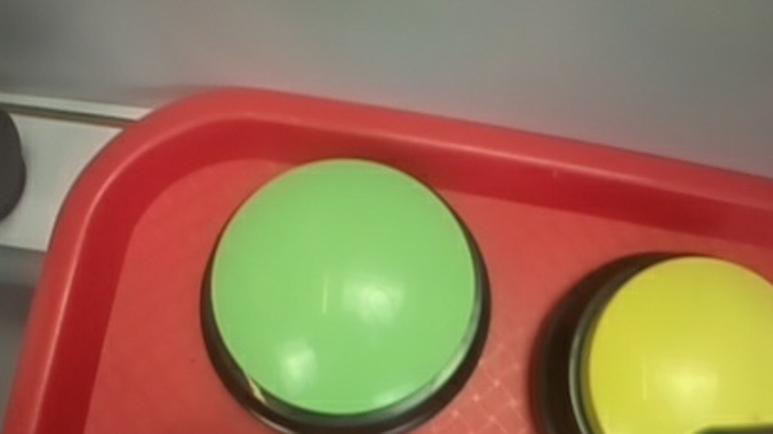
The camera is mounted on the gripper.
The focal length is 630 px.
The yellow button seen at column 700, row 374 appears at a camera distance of 16.6 cm.
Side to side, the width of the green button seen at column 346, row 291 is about 7.7 cm.
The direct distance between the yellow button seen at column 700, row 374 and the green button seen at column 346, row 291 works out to 9.7 cm.
